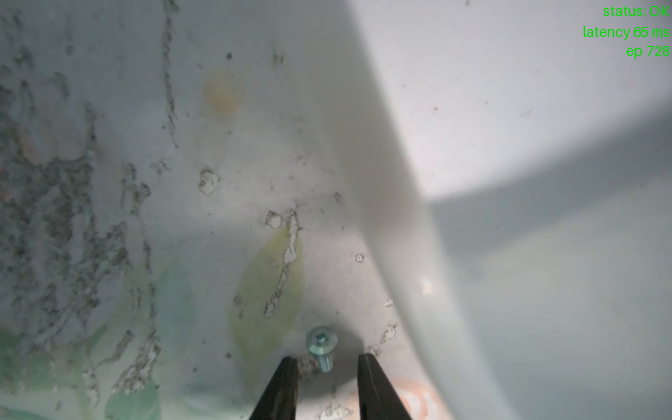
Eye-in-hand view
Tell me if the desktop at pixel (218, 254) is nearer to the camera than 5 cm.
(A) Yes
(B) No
B
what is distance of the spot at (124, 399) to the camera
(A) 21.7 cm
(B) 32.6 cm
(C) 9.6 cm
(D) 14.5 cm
C
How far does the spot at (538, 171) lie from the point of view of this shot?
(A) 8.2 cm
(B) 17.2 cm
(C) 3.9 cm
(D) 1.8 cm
A
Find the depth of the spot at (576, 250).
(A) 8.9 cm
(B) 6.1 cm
A
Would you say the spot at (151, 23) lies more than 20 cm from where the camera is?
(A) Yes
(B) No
B
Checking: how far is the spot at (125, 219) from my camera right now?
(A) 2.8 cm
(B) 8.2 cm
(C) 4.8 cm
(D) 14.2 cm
B
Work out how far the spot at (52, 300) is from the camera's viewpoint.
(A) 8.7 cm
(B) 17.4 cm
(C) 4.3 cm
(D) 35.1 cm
A
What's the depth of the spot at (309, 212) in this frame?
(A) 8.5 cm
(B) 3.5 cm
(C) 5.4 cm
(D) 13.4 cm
A
